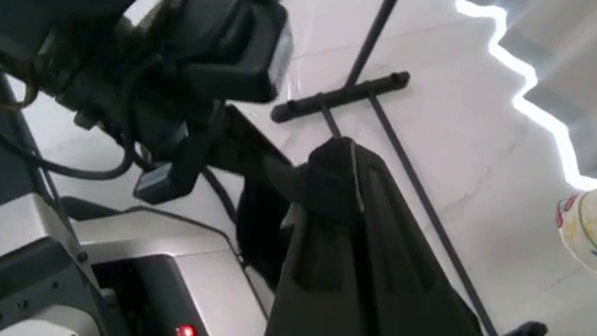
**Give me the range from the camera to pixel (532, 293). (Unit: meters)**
1.022 meters

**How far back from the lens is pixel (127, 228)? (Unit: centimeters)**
72.4 centimeters

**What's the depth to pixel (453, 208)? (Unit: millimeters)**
1078 millimeters

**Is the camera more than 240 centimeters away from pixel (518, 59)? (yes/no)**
No

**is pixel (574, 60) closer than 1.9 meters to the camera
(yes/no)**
Yes

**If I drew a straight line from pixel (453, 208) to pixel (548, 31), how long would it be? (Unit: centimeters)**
56.1 centimeters

